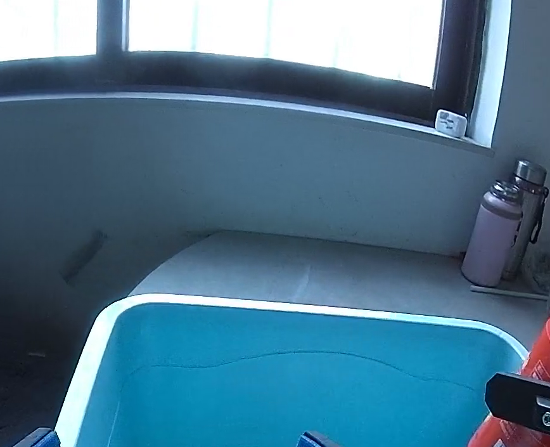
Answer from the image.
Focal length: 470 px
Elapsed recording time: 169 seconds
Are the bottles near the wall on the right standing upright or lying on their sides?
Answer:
The bottles are standing upright.
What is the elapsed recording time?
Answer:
169 seconds
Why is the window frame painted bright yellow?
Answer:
The window frame is not bright yellow; it is dark in colour.
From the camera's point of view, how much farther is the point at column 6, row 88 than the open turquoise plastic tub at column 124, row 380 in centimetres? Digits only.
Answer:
54.9
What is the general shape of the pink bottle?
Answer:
The pink bottle is roughly cylindrical.
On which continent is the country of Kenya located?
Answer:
Kenya is located in Africa.
